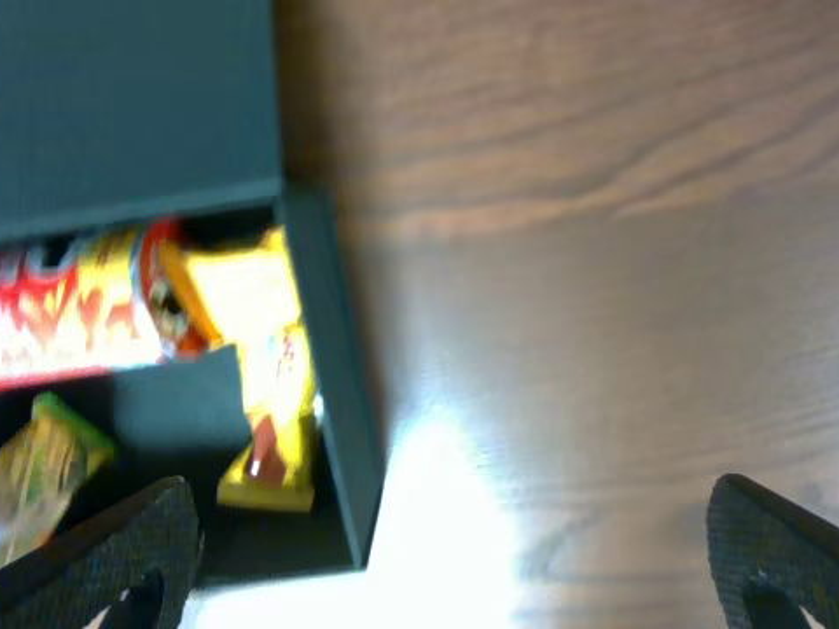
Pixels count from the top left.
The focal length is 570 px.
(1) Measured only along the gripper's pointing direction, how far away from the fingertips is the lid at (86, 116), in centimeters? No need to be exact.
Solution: Estimated 18 centimeters.
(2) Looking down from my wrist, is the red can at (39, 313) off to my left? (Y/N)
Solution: Y
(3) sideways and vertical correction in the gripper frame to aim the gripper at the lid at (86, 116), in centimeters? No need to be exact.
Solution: To center the lid at (86, 116) on the tool axis, the gripper moves 15 centimeters to the left and 5 centimeters up.
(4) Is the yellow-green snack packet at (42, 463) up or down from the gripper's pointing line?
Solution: Go down.
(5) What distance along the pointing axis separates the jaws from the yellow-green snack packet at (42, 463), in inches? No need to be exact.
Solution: 6 inches in the pointing direction.
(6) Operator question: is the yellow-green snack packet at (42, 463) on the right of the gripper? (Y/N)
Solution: N
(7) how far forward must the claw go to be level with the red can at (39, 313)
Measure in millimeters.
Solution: About 152 millimeters, forward only.
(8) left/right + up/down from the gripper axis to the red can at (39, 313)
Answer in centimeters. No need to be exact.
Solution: It's 18 centimeters to the left and 3 centimeters down.
